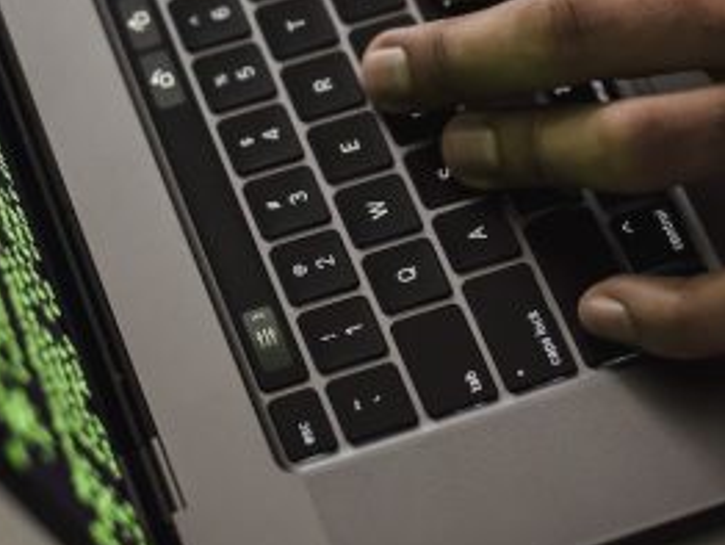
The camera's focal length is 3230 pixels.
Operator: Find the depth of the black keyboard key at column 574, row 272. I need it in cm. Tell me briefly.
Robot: 68.2cm.
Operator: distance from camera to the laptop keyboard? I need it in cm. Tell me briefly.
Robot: Close to 72.2cm.
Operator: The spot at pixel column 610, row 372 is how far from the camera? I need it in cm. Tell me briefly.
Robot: Maybe 67.0cm.
